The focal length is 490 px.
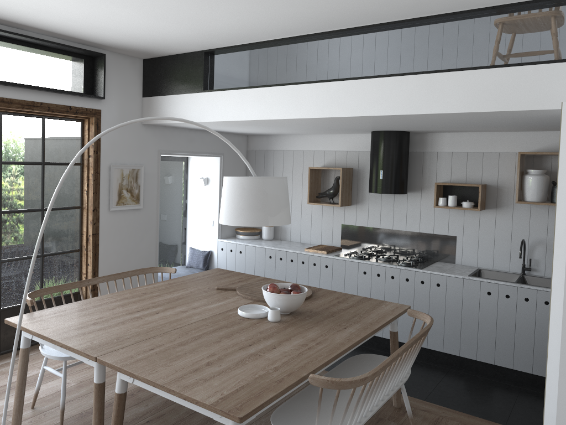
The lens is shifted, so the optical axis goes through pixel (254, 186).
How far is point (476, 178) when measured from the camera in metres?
5.08

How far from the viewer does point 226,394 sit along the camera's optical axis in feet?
7.02

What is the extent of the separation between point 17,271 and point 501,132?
485 centimetres

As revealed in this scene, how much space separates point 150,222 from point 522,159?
3866mm

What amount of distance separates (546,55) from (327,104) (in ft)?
5.04

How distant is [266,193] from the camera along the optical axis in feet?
9.35

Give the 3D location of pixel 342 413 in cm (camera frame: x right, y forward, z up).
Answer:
(47, 258, -120)

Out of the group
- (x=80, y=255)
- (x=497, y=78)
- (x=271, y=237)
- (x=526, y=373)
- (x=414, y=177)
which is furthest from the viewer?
(x=271, y=237)

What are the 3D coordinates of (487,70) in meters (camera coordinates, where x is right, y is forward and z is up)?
(1.55, 3.26, 0.77)

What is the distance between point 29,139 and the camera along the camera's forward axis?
444cm

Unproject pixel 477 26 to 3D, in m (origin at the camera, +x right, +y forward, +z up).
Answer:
(1.53, 3.36, 1.10)

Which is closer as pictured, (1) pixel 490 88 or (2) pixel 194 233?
(1) pixel 490 88

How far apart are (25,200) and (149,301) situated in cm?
177

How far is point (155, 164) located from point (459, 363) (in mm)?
3728

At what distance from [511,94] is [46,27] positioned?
3608 mm

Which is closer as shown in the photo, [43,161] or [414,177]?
[43,161]

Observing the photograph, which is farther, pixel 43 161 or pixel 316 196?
pixel 316 196

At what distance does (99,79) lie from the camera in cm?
484

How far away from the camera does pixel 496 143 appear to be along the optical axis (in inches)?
196

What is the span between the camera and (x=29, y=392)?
367 cm

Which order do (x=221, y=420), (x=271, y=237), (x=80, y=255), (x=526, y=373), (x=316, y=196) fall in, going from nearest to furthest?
1. (x=221, y=420)
2. (x=526, y=373)
3. (x=80, y=255)
4. (x=316, y=196)
5. (x=271, y=237)

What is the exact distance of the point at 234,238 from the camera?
657 centimetres

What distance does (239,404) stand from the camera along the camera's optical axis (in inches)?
80.9
